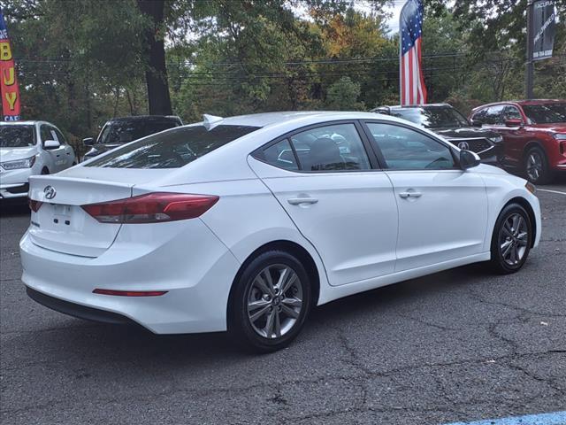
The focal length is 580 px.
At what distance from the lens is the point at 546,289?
510 cm

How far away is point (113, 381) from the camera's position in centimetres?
366

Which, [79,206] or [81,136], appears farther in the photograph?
[81,136]

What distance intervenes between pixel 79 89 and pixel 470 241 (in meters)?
37.7

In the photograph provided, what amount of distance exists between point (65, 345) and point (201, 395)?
1.44 metres

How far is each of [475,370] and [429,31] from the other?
4548 cm

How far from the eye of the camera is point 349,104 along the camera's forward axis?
43.9 metres

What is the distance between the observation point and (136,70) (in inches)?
582

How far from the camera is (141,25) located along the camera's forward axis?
12.5 m

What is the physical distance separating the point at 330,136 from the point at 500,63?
4378 centimetres

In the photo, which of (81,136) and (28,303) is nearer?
(28,303)

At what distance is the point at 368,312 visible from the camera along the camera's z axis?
15.6 feet

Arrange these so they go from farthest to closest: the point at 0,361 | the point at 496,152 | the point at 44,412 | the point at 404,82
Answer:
the point at 404,82 → the point at 496,152 → the point at 0,361 → the point at 44,412

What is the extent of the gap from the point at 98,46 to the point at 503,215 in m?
11.4

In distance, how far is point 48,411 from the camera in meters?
3.31

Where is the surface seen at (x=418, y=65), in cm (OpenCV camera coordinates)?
(361, -389, 1552)

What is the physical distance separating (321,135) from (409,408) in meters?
2.11

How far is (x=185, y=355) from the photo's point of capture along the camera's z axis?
159 inches

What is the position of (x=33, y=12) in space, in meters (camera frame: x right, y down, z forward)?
(-11.66, -9.31, 27.25)

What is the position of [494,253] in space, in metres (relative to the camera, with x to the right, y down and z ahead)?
(1.97, 0.38, 5.42)

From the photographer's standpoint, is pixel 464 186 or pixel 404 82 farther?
pixel 404 82

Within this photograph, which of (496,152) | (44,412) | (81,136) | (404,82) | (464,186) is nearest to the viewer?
(44,412)

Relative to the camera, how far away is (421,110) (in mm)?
11891
